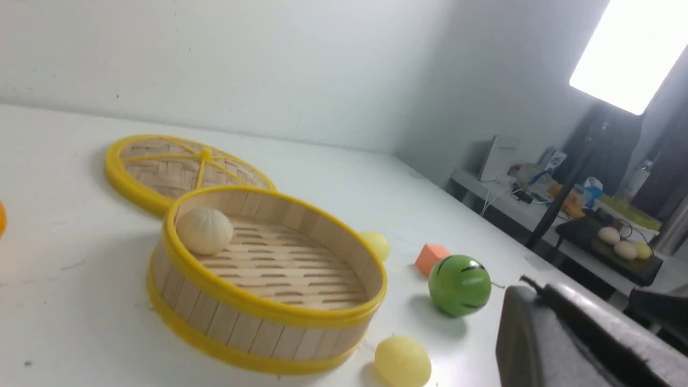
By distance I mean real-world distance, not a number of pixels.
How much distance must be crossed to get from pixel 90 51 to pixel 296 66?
0.360 metres

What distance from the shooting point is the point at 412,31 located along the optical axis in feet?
3.513

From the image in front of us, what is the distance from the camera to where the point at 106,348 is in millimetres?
360

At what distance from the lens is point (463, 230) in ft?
3.128

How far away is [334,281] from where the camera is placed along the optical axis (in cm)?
51.6

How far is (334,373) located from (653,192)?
1.778 m

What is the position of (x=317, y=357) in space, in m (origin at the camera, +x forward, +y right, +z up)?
(0.418, -0.025, -0.136)

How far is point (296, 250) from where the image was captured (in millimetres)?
544

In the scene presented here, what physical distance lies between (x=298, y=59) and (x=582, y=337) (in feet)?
2.905

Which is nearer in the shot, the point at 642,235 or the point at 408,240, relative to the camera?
the point at 408,240

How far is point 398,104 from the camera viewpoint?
1.165 metres

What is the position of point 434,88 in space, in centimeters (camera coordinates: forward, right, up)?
(121.3, 21.8, 27.8)

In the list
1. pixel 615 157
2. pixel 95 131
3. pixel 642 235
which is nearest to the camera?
pixel 95 131

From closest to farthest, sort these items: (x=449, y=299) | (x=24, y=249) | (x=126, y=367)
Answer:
(x=126, y=367)
(x=24, y=249)
(x=449, y=299)

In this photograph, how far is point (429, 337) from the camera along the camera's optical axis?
0.555 m

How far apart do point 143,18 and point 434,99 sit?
0.740 metres

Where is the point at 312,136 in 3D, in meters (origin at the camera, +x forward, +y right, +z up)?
(1.040, -0.075, 0.136)

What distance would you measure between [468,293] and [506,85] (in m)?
0.992

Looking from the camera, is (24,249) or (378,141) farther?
(378,141)

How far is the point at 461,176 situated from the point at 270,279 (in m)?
1.079

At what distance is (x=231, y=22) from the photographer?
79.7 centimetres

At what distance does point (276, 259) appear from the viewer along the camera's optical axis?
0.513 m
